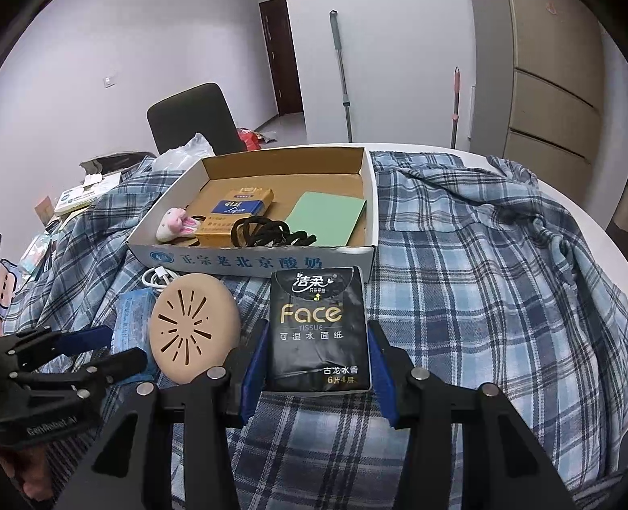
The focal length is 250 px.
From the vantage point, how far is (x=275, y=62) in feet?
10.044

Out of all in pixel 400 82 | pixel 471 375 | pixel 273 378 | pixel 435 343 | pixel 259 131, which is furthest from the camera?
pixel 259 131

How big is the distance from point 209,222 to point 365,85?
1.238m

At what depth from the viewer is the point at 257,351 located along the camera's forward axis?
88 mm

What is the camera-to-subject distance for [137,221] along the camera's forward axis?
0.282m

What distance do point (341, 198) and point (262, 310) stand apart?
14.4 centimetres

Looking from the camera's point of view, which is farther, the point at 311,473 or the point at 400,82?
the point at 400,82

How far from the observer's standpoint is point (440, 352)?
0.140 m

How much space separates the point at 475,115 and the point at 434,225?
124.1 cm

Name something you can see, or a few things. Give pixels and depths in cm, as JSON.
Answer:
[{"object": "blue pack", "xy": [131, 332], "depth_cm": 14.6}, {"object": "blue plaid shirt", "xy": [477, 275], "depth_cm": 17.8}, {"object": "cardboard box", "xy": [260, 261], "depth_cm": 18.7}]

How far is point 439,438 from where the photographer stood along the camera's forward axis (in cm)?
4.5

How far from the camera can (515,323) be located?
13.8 cm

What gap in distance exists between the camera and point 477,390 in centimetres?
6.1

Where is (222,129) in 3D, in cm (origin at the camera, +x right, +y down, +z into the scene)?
(-40.7, -56.4, 95.6)

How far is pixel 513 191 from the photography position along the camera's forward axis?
0.202 m

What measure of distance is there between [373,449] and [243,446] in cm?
7.6

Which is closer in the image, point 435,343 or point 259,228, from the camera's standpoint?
point 435,343

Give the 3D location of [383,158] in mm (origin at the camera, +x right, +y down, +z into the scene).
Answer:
(107, -149, 351)
